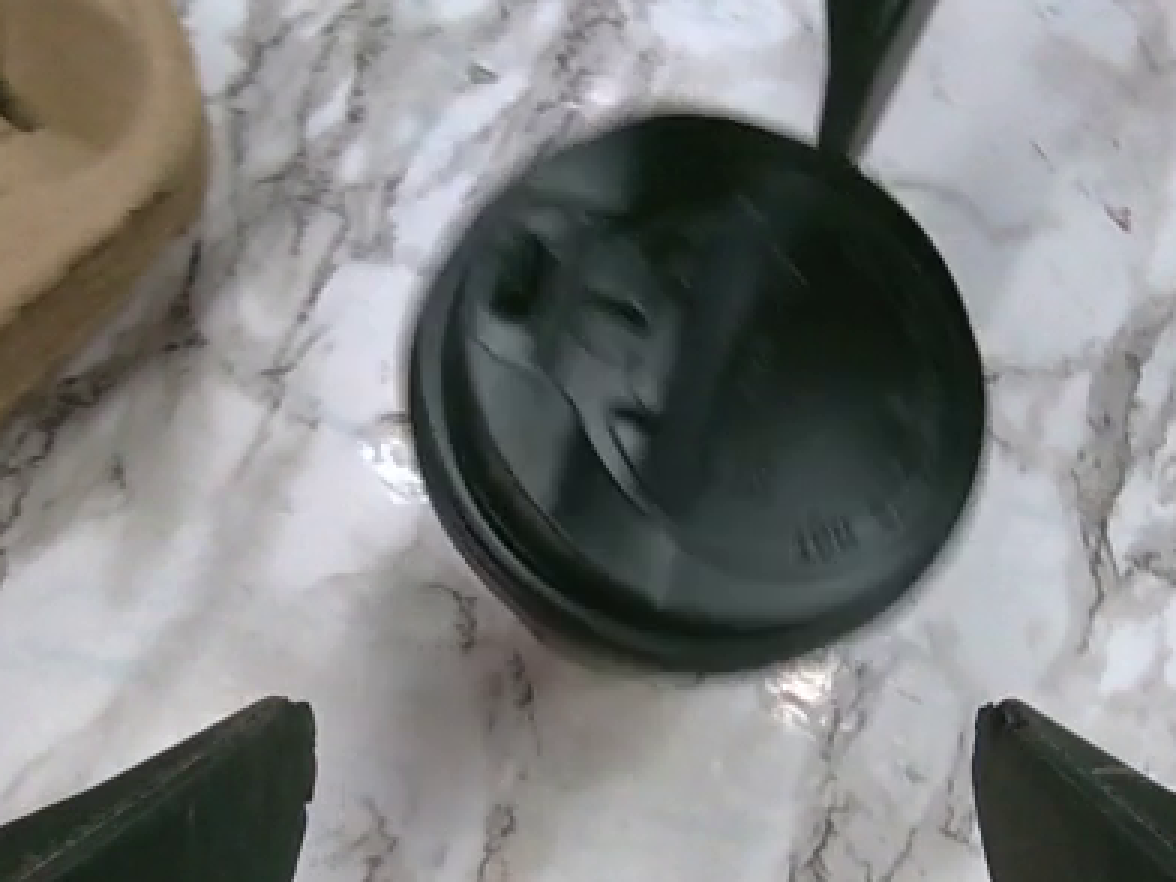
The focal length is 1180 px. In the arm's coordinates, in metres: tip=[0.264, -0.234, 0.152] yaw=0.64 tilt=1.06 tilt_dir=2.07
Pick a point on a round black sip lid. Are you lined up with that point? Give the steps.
Round black sip lid: at (697, 415)
Where the gripper would land, going straight down: (525, 753)
Gap right in the image: about 0.010 m
Gap up in the image: about 0.044 m
Image right, in the arm's axes = (cos(yaw), sin(yaw)) = (cos(0.64), sin(0.64)) = (0.802, 0.597)
Image up, in the arm's axes = (-sin(yaw), cos(yaw)) = (-0.597, 0.802)
Move = gap right * image right + gap up * image up = 0.010 * (0.802, 0.597) + 0.044 * (-0.597, 0.802) = (-0.018, 0.041) m
Target = tip + move = (0.264, -0.234) + (-0.018, 0.041) = (0.246, -0.193) m
Length of the move = sqrt((-0.018)^2 + 0.041^2) = 0.045 m
Lined up (within 0.02 m)? 0.045 >= 0.02, so no
